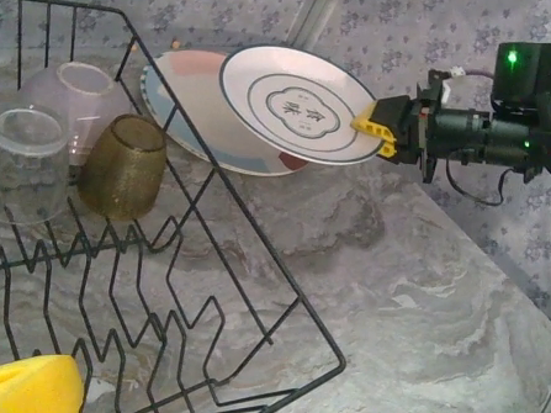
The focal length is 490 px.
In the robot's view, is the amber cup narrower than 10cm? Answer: yes
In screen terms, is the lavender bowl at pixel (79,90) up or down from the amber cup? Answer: up
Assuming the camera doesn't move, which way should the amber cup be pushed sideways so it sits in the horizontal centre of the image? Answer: right
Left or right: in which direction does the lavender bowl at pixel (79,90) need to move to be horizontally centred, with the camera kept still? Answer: right
